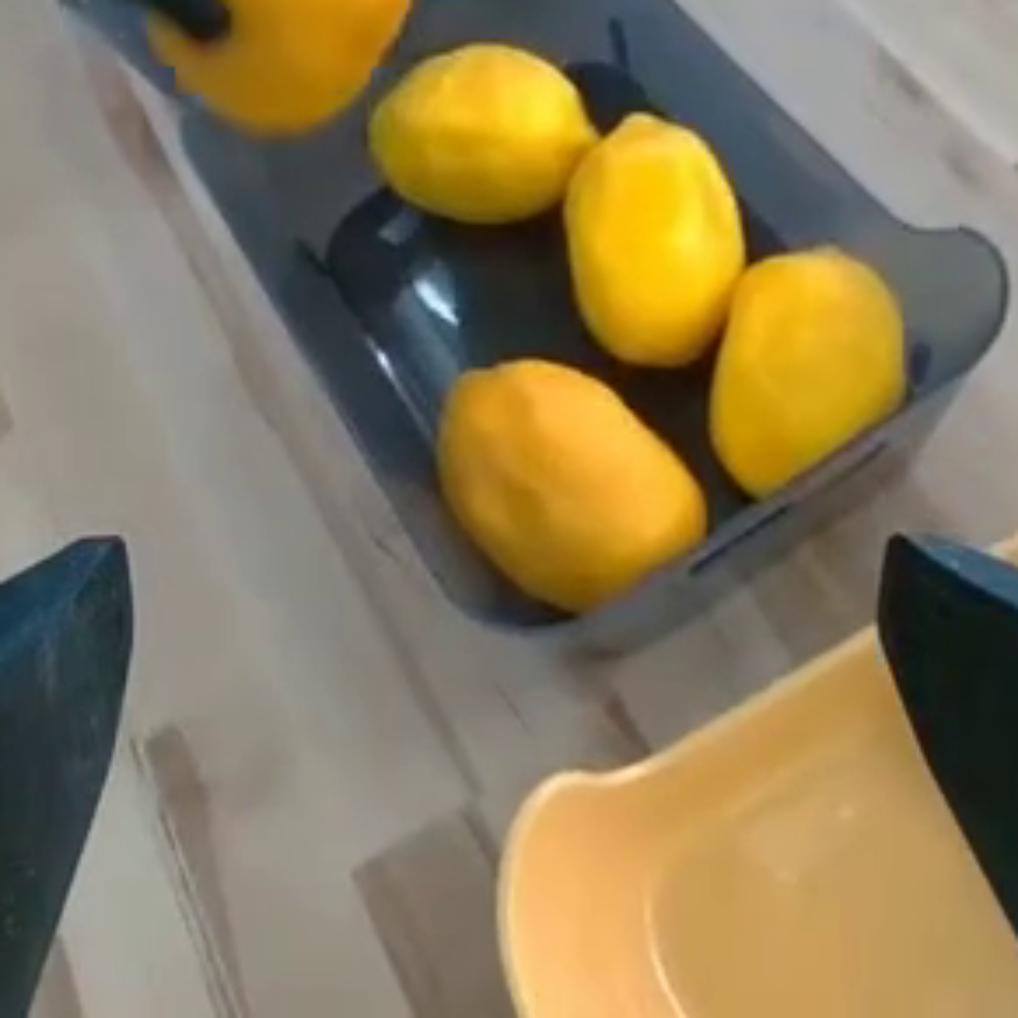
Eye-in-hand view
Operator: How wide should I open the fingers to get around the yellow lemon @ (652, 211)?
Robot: around 46 millimeters
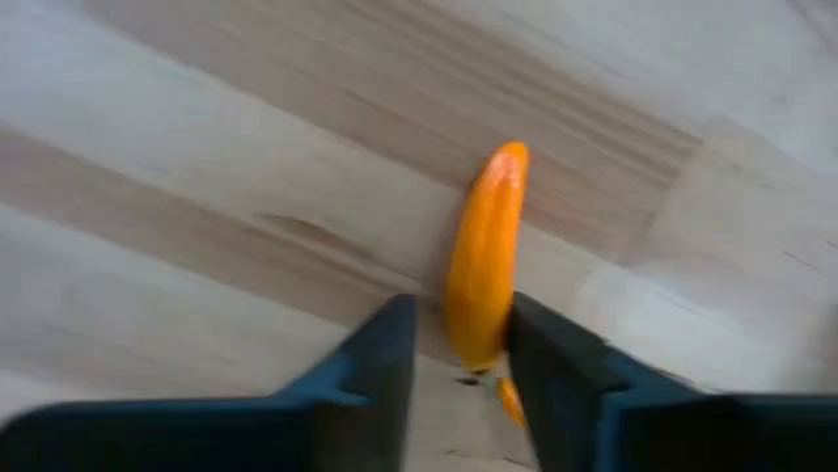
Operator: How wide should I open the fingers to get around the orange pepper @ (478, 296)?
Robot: around 13 millimeters
